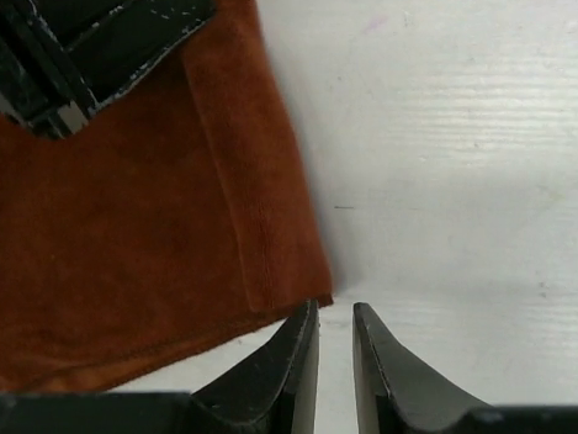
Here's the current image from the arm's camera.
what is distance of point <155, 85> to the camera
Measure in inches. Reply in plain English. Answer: Looking through the camera, point <155, 85> is about 9.9 inches away.
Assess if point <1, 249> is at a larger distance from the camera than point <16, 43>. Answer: Yep
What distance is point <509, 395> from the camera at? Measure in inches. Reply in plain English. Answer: Relative to the camera, point <509, 395> sits at a depth of 8.3 inches.
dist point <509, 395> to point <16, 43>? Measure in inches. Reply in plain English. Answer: The segment joining point <509, 395> and point <16, 43> has a length of 9.4 inches.
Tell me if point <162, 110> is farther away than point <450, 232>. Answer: Yep
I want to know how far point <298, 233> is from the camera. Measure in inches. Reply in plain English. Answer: From where the picture was taken, point <298, 233> is about 8.9 inches away.
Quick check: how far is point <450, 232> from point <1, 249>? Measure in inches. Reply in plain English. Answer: Between point <450, 232> and point <1, 249>, the distance is 10.0 inches.
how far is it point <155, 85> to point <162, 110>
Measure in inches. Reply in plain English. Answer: The distance separating point <155, 85> and point <162, 110> is roughly 0.5 inches.
